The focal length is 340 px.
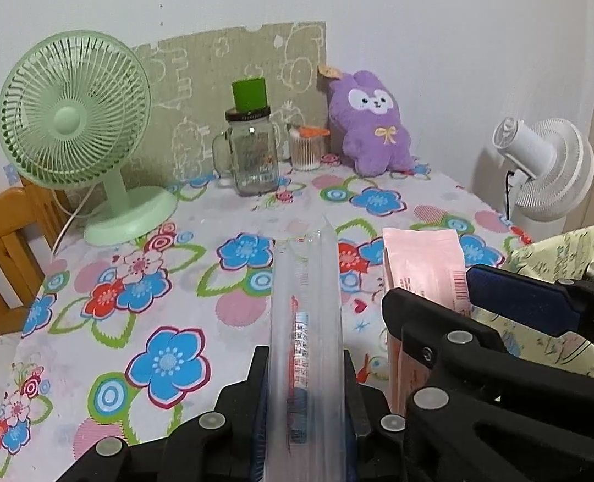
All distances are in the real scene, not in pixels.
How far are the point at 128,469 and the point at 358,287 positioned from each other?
318 millimetres

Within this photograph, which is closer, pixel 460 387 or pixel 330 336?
pixel 460 387

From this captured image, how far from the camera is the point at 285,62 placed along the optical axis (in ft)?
1.94

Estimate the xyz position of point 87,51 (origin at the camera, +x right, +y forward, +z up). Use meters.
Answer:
(-0.248, 0.302, 0.233)

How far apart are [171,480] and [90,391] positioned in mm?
286

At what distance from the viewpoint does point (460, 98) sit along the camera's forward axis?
73.2cm

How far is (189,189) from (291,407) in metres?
0.58

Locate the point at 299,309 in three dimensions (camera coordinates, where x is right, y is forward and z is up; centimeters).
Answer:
(0.1, 10.4, -2.1)

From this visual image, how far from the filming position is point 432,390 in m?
0.06

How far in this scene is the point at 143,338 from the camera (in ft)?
1.03

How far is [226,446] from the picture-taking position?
6.7cm

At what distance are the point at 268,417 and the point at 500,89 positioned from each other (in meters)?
0.99

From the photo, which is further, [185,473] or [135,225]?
[135,225]

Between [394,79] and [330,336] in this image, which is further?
[394,79]

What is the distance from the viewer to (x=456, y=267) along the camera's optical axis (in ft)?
0.45

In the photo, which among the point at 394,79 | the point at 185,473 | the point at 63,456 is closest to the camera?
the point at 185,473

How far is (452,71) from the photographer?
68.6 cm

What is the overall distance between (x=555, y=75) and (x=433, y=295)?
114.3cm

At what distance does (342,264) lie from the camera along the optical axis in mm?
391

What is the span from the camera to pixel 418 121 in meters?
0.74

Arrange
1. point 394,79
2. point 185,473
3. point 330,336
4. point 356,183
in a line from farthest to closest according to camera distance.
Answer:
point 394,79, point 356,183, point 330,336, point 185,473

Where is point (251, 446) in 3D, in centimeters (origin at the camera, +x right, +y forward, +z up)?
(-1.0, 6.6, -4.7)

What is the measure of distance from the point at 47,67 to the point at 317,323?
430 millimetres
